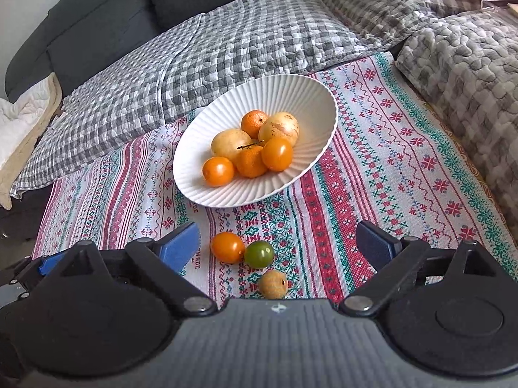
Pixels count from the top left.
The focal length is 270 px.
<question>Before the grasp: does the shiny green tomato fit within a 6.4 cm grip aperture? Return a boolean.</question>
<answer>true</answer>
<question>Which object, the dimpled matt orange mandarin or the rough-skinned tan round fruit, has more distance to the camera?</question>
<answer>It's the dimpled matt orange mandarin.</answer>
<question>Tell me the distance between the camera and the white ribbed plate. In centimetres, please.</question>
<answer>The white ribbed plate sits about 33.2 cm away.</answer>
